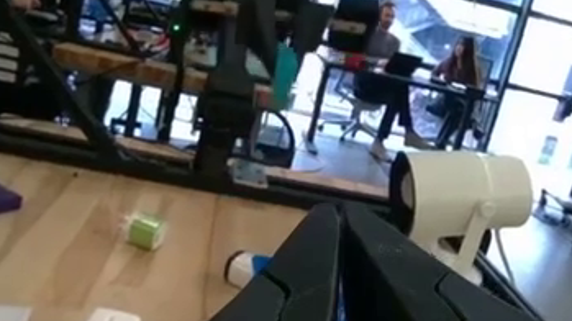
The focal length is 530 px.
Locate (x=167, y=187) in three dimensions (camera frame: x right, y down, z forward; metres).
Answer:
(-0.166, 0.037, 0.758)

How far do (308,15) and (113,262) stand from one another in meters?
0.31

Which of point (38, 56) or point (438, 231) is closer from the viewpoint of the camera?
point (438, 231)

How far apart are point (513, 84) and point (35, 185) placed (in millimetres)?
4222

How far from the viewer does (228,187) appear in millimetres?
783

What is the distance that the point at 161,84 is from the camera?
5.581ft

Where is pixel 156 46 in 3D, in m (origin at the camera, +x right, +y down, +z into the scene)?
(-0.475, -0.420, 1.954)

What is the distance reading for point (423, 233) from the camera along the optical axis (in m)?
0.64

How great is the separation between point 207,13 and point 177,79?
48.47 inches

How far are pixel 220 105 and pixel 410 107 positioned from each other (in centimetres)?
337.0

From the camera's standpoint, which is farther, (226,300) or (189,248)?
(189,248)

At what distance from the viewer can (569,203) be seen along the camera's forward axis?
11.517 ft

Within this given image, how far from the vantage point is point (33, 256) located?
51.4cm

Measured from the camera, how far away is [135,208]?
664 mm

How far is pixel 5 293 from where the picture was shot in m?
0.45

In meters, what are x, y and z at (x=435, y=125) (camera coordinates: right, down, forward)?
(1.124, -0.268, 3.982)

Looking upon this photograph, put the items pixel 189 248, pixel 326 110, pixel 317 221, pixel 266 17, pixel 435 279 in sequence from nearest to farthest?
pixel 435 279 → pixel 317 221 → pixel 266 17 → pixel 189 248 → pixel 326 110

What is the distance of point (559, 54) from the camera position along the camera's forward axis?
163.93 inches

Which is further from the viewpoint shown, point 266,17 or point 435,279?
point 266,17

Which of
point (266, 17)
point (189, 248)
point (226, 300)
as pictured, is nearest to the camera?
point (266, 17)

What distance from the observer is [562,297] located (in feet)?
8.64

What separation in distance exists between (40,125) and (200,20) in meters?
0.45

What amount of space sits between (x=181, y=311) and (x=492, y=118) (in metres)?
4.17
